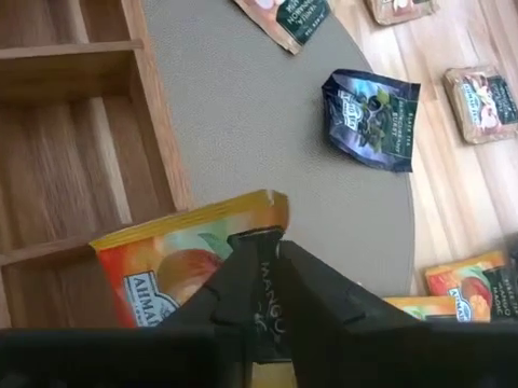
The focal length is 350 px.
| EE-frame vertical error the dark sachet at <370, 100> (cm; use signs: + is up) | 3 |
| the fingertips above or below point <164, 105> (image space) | below |
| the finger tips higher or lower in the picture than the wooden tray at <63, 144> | lower |
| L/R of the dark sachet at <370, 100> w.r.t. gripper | right |
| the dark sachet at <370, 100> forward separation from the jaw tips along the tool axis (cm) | 15 |
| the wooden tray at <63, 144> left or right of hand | left |
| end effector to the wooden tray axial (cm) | 7 |
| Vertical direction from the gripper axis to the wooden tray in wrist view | up |
